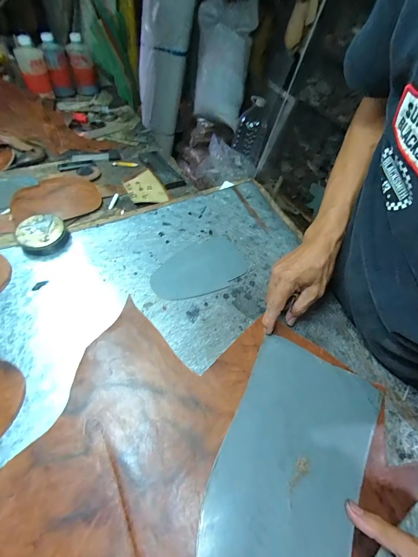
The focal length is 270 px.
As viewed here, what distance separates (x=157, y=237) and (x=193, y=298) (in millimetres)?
144

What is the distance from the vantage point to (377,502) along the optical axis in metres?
0.295

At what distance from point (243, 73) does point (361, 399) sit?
2014 millimetres

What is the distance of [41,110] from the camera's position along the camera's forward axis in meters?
0.762

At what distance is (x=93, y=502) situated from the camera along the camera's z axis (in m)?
0.277

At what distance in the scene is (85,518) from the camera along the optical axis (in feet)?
0.885

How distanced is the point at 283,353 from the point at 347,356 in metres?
0.094

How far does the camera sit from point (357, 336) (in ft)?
1.355

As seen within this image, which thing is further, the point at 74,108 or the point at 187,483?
the point at 74,108

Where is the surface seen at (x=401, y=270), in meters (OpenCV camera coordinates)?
(0.199, -0.008, 0.285)

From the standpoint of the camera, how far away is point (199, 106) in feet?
5.696

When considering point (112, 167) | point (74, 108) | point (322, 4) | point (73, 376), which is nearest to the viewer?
point (73, 376)

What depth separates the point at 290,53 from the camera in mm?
1444

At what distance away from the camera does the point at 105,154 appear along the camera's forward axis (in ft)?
2.281

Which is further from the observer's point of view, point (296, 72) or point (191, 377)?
point (296, 72)

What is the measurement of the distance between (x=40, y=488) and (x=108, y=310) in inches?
8.35

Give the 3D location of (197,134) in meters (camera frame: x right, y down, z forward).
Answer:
(-0.076, -0.980, 1.865)

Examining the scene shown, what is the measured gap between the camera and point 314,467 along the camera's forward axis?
0.311 m

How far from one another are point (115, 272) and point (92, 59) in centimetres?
82.1

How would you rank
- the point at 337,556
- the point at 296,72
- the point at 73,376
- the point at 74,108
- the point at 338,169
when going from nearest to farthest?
1. the point at 337,556
2. the point at 73,376
3. the point at 338,169
4. the point at 74,108
5. the point at 296,72

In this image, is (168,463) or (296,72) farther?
(296,72)

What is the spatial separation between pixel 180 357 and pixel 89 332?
0.435ft

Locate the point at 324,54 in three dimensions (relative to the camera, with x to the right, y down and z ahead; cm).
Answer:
(57.4, -111.2, 136.4)
